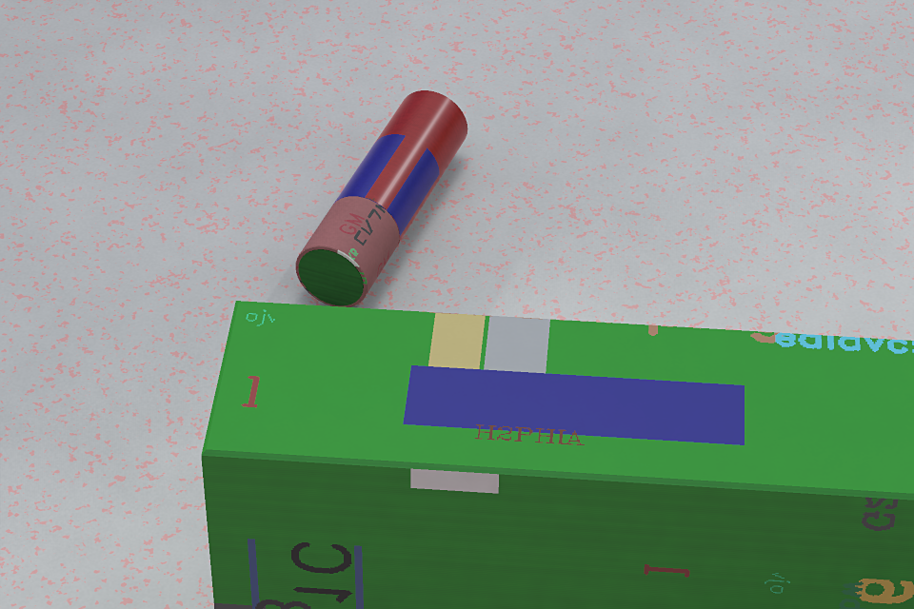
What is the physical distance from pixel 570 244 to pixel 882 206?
0.258ft

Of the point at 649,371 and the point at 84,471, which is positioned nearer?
the point at 649,371

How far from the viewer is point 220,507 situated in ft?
1.512

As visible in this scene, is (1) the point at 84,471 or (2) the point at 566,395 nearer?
(2) the point at 566,395

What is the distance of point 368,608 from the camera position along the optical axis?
475 mm

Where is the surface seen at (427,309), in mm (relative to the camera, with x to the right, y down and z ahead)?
(-7, 1, 609)

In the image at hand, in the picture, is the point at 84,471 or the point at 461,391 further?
the point at 84,471

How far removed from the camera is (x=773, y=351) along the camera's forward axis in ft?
1.548

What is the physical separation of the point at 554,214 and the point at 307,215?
6.1cm

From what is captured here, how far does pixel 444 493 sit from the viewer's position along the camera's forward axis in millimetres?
454

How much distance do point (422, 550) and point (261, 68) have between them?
24.5 cm

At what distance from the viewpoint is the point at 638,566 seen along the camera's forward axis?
462 mm

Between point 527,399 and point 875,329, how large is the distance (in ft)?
0.544

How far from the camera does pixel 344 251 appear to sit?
0.597 m

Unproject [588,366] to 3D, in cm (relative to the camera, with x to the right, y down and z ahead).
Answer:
(2.4, 1.1, 46.9)

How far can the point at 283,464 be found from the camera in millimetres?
452

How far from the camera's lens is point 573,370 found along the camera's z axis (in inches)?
18.42
